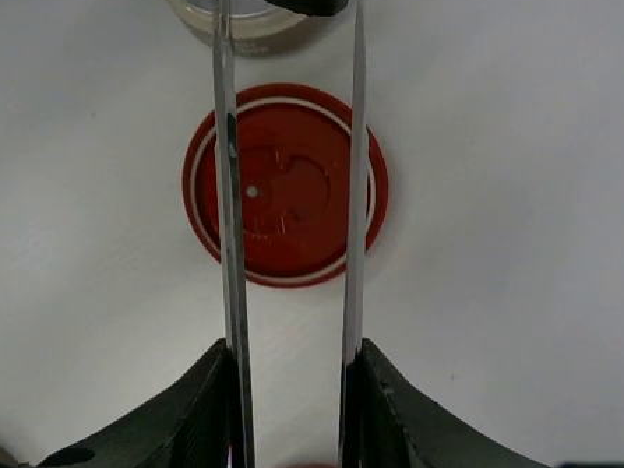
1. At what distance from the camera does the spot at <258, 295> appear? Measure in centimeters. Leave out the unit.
33.6
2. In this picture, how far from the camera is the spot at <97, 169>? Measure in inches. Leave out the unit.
13.9
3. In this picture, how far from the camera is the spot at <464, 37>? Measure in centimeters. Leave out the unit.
34.2
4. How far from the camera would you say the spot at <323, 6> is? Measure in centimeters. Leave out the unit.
18.2
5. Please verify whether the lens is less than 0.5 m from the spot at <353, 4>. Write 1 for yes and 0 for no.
1
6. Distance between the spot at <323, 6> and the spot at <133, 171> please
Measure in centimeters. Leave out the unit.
20.9
